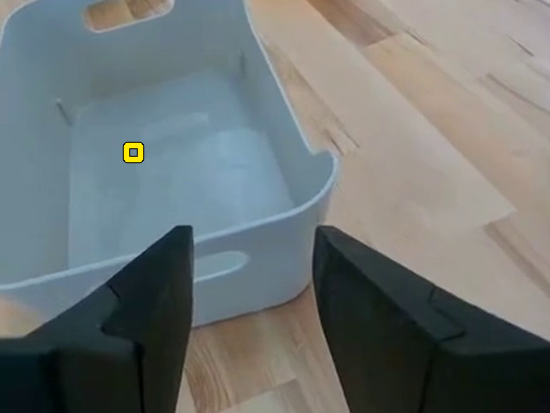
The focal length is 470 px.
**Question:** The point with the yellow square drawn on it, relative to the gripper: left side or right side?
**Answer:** left

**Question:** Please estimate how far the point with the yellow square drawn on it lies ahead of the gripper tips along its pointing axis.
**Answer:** roughly 18.5 centimetres

